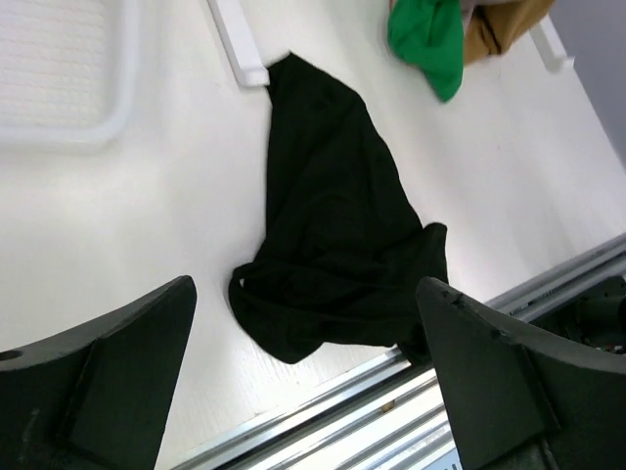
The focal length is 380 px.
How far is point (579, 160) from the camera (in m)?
0.596
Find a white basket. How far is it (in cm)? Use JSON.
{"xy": [68, 51], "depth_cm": 38.5}
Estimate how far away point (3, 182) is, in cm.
34.3
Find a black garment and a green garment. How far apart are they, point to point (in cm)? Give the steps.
Black garment: at (346, 252), depth ~ 39.9 cm
Green garment: at (424, 28), depth ~ 49.9 cm
Gap across the image ~ 31.2 cm
Depth gap = 49.9 - 39.9 = 10.0 cm
Distance = sqrt(gap across the image**2 + depth gap**2) = sqrt(31.2**2 + 10.0**2) = 32.8 cm
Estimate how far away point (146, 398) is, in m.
0.105
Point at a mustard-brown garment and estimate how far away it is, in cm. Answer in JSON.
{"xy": [496, 24], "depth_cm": 52.8}
